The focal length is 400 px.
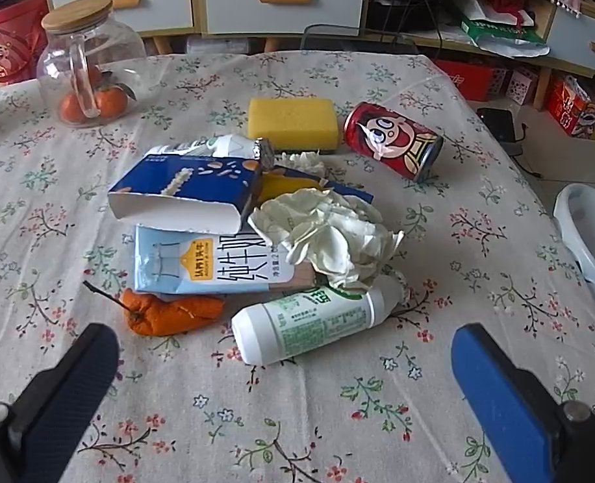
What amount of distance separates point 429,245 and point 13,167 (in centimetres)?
42.5

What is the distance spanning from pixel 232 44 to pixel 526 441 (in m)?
1.01

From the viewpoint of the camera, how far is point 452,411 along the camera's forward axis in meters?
0.23

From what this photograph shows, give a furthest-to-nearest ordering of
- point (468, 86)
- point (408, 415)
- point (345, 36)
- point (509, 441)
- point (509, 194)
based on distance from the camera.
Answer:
point (468, 86) > point (345, 36) > point (509, 194) > point (408, 415) > point (509, 441)

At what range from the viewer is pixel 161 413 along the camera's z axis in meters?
0.22

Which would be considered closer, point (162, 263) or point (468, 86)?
point (162, 263)

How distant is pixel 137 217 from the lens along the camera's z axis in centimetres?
24.6

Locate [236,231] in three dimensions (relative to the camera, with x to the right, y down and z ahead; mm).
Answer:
(-37, -6, 237)

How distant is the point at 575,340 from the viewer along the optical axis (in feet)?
0.85

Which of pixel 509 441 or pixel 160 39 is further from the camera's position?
pixel 160 39

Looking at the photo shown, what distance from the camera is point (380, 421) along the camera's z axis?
0.747 feet

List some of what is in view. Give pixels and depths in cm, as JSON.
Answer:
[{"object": "orange peel", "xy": [167, 314], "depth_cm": 25.0}, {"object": "yellow sponge", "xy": [293, 123], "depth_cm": 36.5}, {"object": "crumpled tissue", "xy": [332, 229], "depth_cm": 21.9}, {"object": "torn blue box", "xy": [186, 191], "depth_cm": 23.3}, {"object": "red can", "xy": [392, 139], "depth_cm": 34.1}, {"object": "flattened milk carton", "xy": [208, 263], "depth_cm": 25.3}]

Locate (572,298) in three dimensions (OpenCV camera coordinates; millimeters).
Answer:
(238, 53, 285)

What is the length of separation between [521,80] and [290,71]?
3.194ft

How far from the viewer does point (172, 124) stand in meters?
0.40

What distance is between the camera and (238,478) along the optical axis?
20.1cm

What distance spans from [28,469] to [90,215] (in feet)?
0.97

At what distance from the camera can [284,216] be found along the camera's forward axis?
22.2 centimetres
